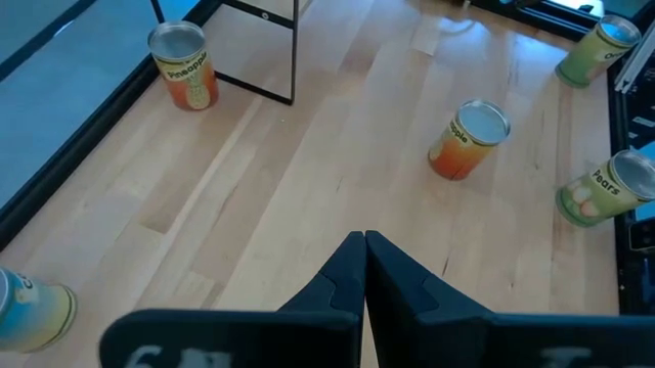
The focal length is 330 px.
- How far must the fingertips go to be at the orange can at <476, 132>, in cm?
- 34.5 cm.
